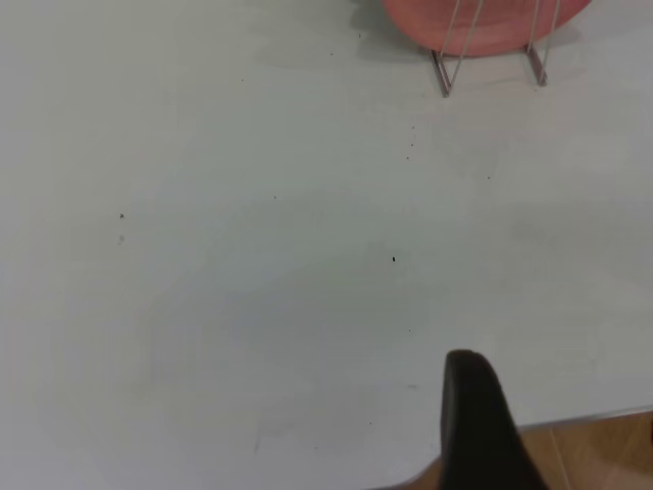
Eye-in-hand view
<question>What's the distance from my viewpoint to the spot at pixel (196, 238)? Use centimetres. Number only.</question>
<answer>49</answer>
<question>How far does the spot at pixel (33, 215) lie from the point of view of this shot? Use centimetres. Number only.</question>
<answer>50</answer>
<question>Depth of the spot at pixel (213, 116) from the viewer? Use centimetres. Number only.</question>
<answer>54</answer>
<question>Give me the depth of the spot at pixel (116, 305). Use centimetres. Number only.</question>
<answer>46</answer>
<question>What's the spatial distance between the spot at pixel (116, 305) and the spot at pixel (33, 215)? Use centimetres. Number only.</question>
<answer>11</answer>
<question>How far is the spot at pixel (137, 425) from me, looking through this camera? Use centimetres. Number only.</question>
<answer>42</answer>
